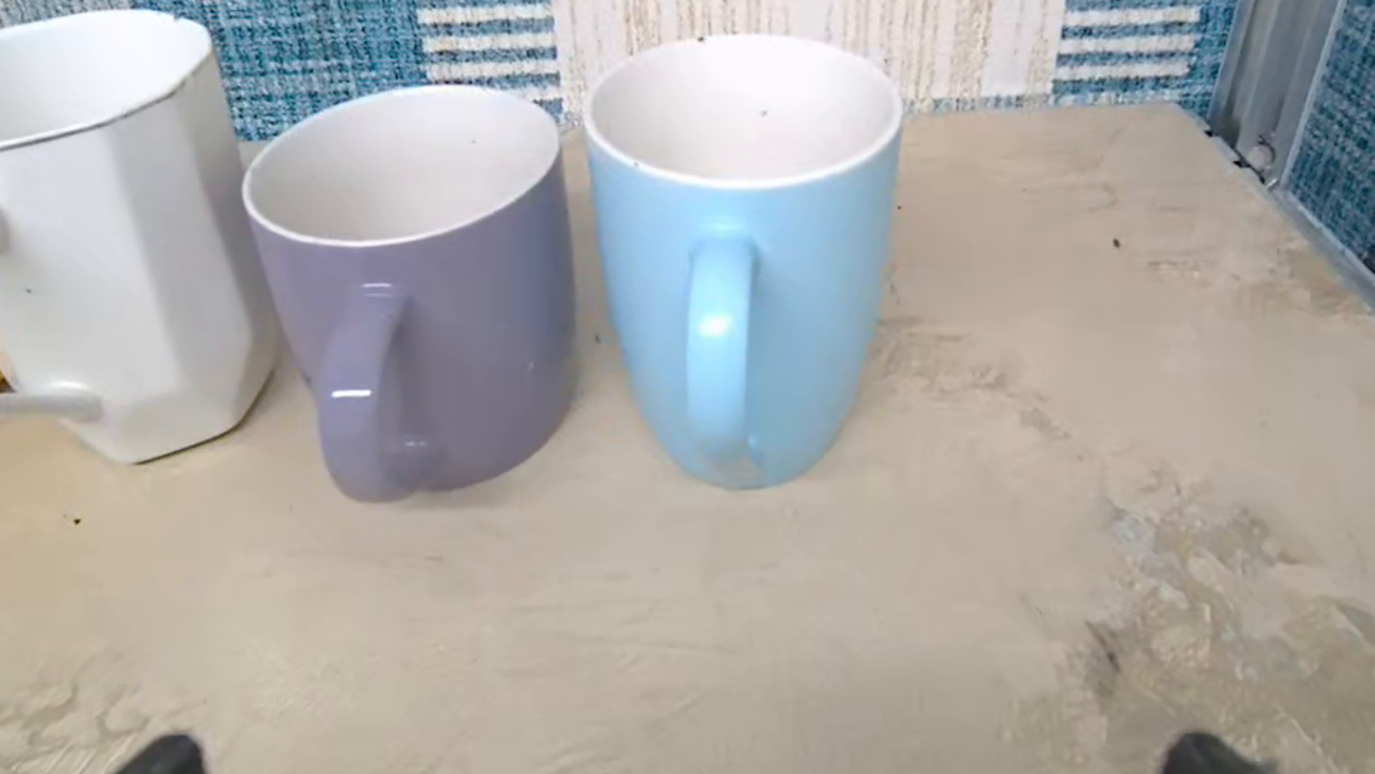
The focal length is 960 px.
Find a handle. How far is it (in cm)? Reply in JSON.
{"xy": [723, 268], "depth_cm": 20.7}
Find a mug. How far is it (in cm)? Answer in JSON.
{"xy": [409, 190], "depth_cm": 31.1}
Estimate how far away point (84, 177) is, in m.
0.237
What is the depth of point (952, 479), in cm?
28.3
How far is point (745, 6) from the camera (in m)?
0.480
